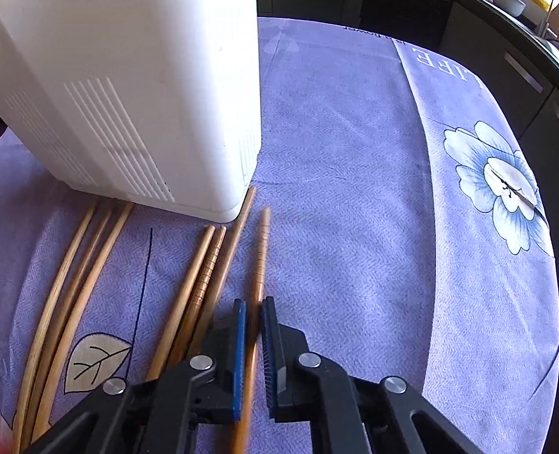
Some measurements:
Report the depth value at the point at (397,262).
It's about 140mm away.
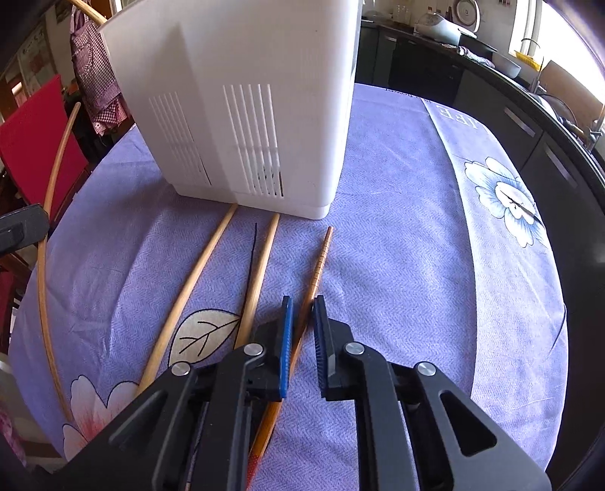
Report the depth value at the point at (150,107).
It's about 96mm away.
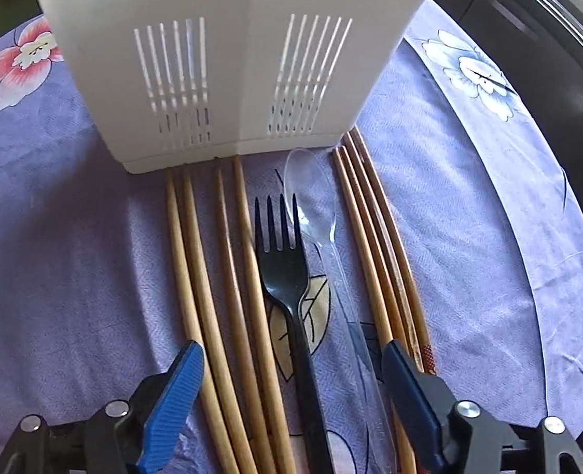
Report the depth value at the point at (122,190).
It's about 158mm away.
